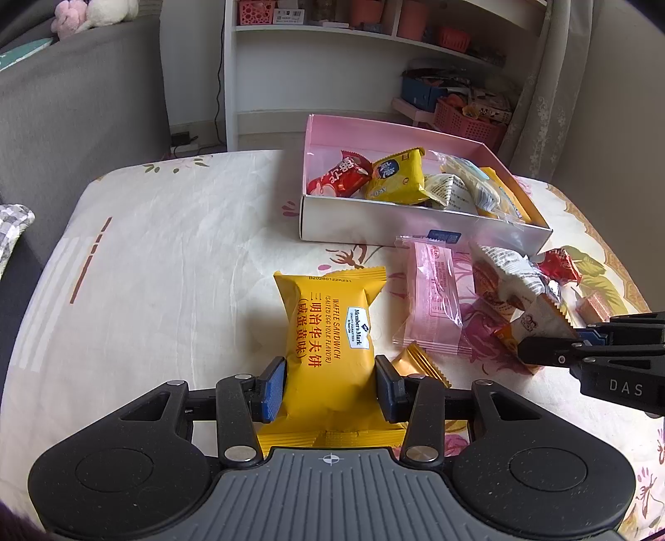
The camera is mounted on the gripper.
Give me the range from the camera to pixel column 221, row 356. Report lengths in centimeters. Approx. 19 cm.
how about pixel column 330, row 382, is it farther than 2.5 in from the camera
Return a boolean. True
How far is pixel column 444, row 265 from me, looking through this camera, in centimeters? Approx. 23 cm.
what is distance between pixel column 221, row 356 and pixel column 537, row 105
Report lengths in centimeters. Approx. 94 cm.
